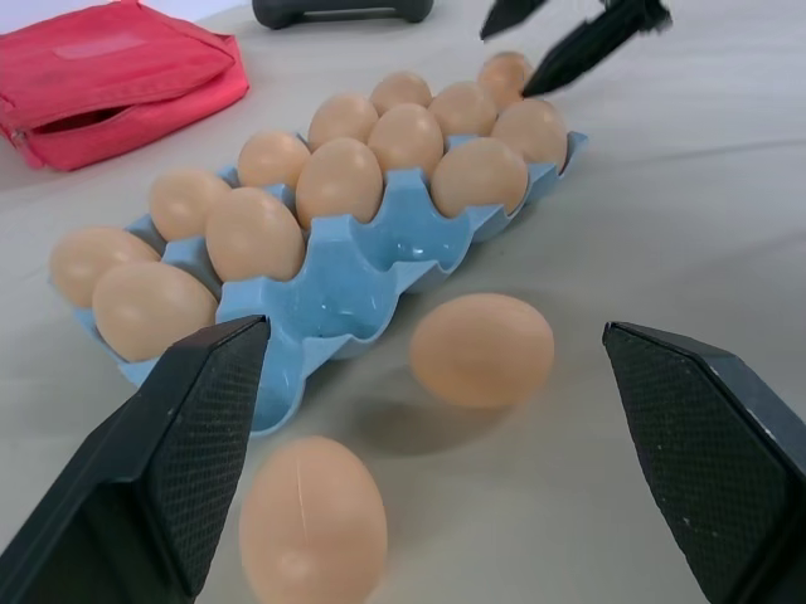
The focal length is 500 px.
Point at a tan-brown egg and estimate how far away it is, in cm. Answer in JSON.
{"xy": [88, 252], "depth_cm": 20.4}
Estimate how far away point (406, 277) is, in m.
0.21
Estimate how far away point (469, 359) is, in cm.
16.9
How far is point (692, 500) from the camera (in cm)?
7.3
